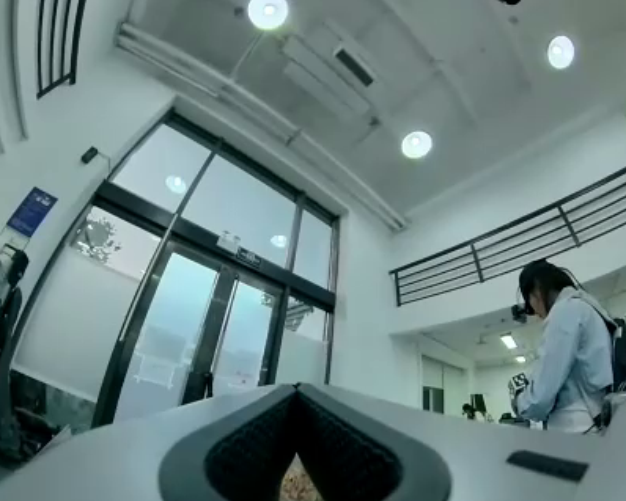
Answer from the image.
1. Less than 150cm between the lens and the surface at (250, 292)? Write 1 for yes and 0 for no.
0
2. Tell me the distance between the camera and the surface at (156, 189).
242cm
3. Which one is farther, camera-wise: the surface at (373, 269) or the surface at (236, 329)?
the surface at (373, 269)
4. How far does the surface at (394, 99) lie from the point of view of this shot?
342cm
5. Depth reading at the surface at (169, 233)?
228cm
6. Find the depth of the surface at (268, 365).
250cm
7. Any idea how far the surface at (250, 292) is from the surface at (394, 99)?
363cm
